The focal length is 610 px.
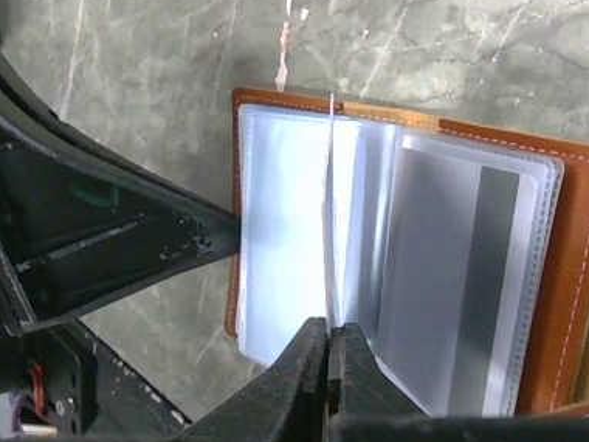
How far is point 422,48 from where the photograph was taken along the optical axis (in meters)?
0.183

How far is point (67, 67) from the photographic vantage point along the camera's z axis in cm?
37.2

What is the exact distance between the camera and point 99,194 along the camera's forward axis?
22.1 cm

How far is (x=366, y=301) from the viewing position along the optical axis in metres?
0.190

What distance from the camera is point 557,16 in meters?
0.150

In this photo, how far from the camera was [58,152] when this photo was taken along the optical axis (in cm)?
20.7

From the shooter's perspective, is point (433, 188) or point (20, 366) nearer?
point (433, 188)

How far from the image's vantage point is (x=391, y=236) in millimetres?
181

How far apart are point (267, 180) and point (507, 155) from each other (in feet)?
0.321

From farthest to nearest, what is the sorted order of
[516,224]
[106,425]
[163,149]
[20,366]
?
[20,366]
[106,425]
[163,149]
[516,224]

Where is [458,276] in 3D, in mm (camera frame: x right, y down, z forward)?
(44, 15, 159)

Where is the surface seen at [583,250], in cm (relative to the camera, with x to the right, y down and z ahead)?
(6.6, 0.7, 13.3)

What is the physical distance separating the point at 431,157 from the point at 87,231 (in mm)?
126

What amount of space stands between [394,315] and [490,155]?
0.059 meters

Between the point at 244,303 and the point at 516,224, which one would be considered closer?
the point at 516,224

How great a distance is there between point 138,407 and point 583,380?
26.5cm

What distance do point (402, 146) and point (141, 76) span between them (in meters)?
0.177

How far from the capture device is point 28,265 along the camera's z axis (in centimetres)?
21.3

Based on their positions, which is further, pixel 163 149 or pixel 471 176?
pixel 163 149

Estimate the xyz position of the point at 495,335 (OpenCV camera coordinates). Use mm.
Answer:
(51, 29, 149)

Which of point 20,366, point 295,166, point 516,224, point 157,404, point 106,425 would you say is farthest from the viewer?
point 20,366

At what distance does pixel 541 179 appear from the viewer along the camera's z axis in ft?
0.441

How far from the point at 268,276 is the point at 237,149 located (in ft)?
0.192
